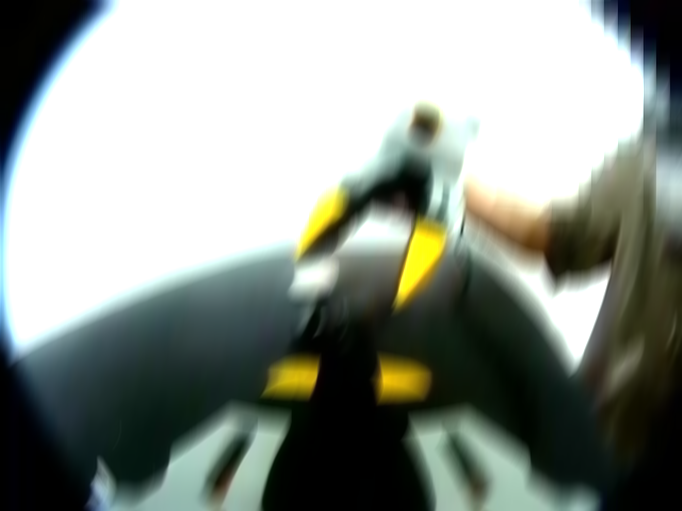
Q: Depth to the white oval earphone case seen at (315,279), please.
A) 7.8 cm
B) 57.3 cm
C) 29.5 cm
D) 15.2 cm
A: C) 29.5 cm
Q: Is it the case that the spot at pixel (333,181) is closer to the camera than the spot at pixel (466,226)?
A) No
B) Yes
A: A) No
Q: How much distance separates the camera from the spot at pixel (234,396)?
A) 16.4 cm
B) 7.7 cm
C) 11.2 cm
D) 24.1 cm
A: C) 11.2 cm
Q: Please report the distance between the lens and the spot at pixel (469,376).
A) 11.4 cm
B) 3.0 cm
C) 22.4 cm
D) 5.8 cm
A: A) 11.4 cm
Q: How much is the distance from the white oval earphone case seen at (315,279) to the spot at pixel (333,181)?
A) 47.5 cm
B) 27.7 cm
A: A) 47.5 cm
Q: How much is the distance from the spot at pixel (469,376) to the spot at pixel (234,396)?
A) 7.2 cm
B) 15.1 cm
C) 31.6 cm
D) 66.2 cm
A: B) 15.1 cm
